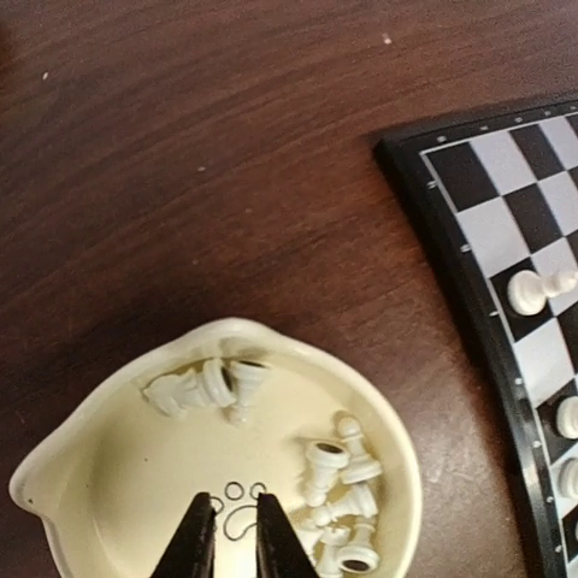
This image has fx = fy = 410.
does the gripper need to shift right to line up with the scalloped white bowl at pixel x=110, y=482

nope

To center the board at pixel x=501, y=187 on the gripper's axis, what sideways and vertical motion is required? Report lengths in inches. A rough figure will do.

Aligning the claw with the board at pixel x=501, y=187 in the tool frame takes 5 in to the right and 3 in up.

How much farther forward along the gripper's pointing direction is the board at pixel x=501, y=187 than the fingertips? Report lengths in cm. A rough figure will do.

In the pointing direction, the distance still to close between the jaws and the board at pixel x=501, y=187 is 11 cm.

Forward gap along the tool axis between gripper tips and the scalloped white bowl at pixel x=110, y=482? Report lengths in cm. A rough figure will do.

Ignoring sideways offset, the scalloped white bowl at pixel x=110, y=482 is ahead of the fingertips along the approach axis by 4 cm.

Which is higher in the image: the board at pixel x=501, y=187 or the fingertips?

The board at pixel x=501, y=187 is higher in the image.

